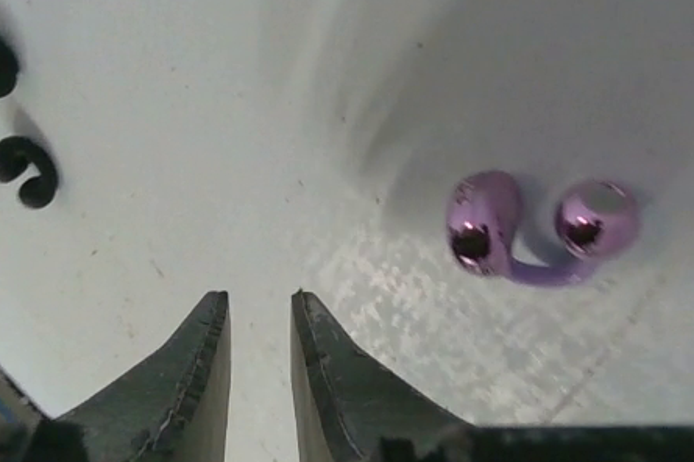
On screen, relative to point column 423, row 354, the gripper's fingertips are higher.
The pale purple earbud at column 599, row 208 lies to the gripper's right.
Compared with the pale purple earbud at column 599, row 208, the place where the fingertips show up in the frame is lower.
